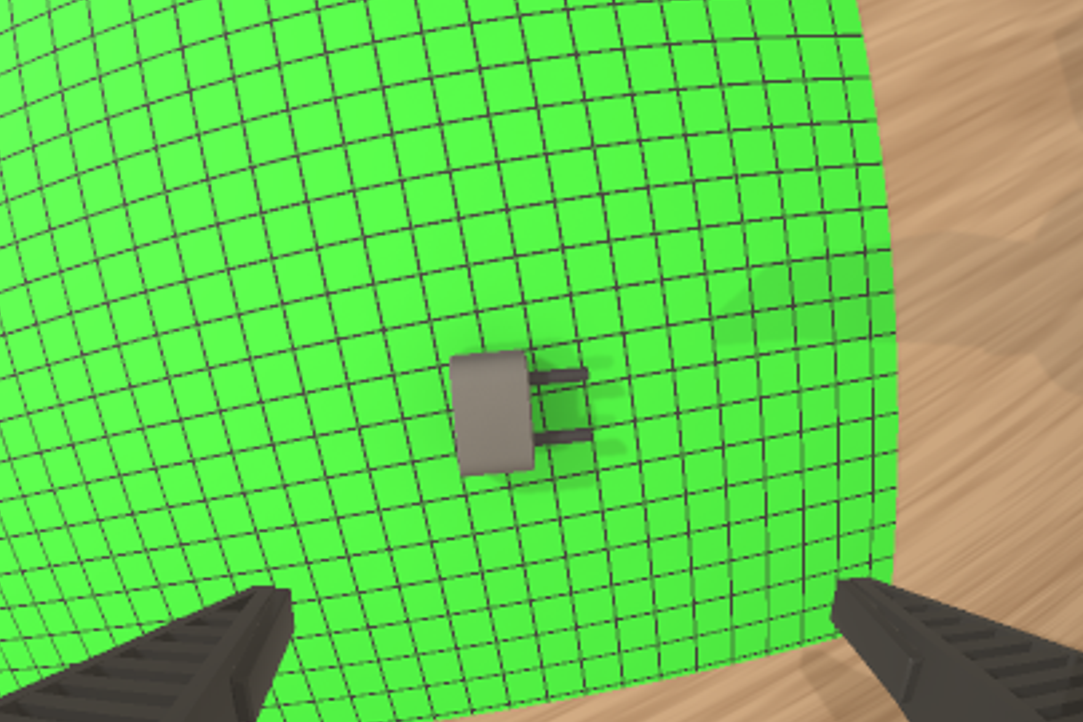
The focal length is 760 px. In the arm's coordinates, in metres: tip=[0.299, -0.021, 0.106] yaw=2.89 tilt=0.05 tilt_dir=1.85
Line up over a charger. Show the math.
Charger: pixel (504, 410)
Going straight down, the gripper lands at: (518, 409)
Error right in the picture ≈ -0.005 m
Error up in the picture ≈ -0.001 m
Picture right, in the arm's axes = (cos(yaw), sin(yaw)) = (cos(2.89), sin(2.89)) = (-0.969, 0.249)
Picture up, in the arm's axes = (-sin(yaw), cos(yaw)) = (-0.249, -0.969)
Move = error right × picture right + error up × picture up = -0.005 × (-0.969, 0.249) + (-0.001) × (-0.249, -0.969) = (0.005, 0.000) m
Goal = tip + move = (0.299, -0.021) + (0.005, 0.000) = (0.304, -0.021) m
Length of the move = √(0.005² + 0.000²) = 0.005 m
Lined up before the move (within 0.02 m)? 0.005 < 0.02, so yes
